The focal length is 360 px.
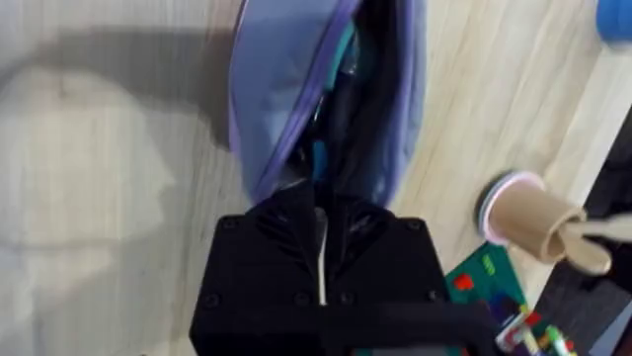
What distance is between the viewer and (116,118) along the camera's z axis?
223mm

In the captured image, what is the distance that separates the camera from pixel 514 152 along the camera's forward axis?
36.2 cm

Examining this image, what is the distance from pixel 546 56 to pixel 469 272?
229 millimetres

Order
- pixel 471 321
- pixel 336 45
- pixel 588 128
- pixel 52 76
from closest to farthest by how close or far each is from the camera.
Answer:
1. pixel 471 321
2. pixel 336 45
3. pixel 52 76
4. pixel 588 128

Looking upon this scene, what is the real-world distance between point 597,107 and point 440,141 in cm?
20.0

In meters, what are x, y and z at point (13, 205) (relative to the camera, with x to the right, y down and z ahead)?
(-0.187, 0.020, 0.220)

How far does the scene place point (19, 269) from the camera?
0.234m

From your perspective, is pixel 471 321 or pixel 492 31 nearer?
pixel 471 321

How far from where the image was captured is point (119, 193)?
9.44 inches

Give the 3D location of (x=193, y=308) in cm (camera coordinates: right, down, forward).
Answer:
(-10.3, 10.9, 29.1)

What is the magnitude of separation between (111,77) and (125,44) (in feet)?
0.070

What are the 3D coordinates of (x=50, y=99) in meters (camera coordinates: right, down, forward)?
(-0.156, -0.043, 0.208)

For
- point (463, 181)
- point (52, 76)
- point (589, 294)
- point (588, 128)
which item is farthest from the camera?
point (589, 294)

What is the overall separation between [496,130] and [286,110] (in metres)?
0.235

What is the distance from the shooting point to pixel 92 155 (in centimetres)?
22.6

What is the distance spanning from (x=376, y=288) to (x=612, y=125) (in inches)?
16.79

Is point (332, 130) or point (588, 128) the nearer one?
point (332, 130)

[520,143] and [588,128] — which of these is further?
[588,128]

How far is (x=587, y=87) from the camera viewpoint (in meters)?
0.364

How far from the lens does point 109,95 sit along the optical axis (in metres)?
0.218

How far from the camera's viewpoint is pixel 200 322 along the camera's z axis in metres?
0.101

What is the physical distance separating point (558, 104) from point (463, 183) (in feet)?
0.412

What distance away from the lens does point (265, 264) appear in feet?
0.416
